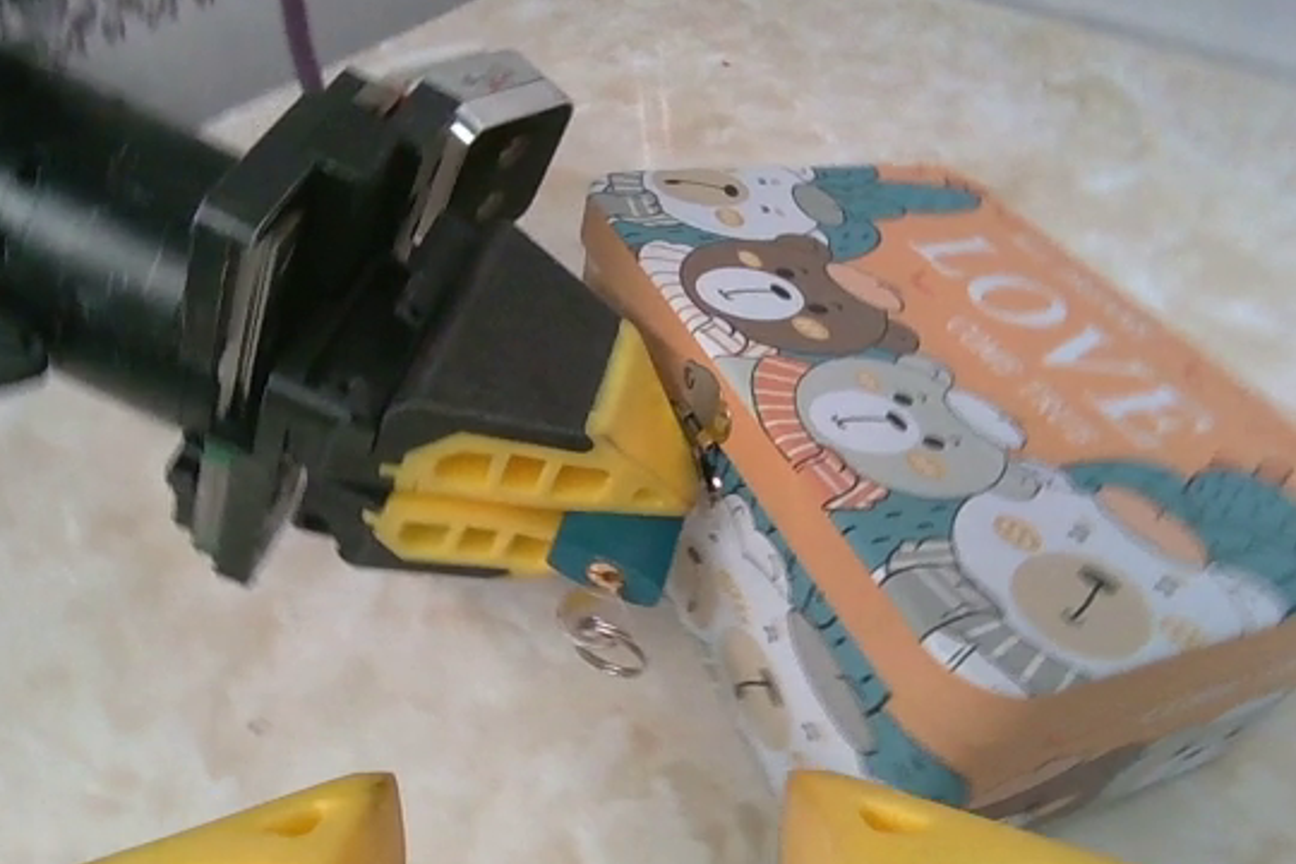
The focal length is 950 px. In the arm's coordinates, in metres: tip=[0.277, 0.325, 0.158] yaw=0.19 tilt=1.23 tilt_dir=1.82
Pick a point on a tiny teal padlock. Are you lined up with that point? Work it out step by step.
Tiny teal padlock: at (601, 555)
Where the gripper would land if it went straight down: below the image
Gap right in the image ≈ -0.007 m
Gap up in the image ≈ 0.081 m
Image right, in the arm's axes = (cos(yaw), sin(yaw)) = (cos(0.19), sin(0.19)) = (0.982, 0.189)
Image up, in the arm's axes = (-sin(yaw), cos(yaw)) = (-0.189, 0.982)
Move = gap right × image right + gap up × image up = -0.007 × (0.982, 0.189) + 0.081 × (-0.189, 0.982) = (-0.022, 0.078) m
Goal = tip + move = (0.277, 0.325) + (-0.022, 0.078) = (0.255, 0.403) m
Distance to move = √((-0.022)² + 0.078²) = 0.081 m
Lined up (within 0.02 m)? 0.081 ≥ 0.02, so no
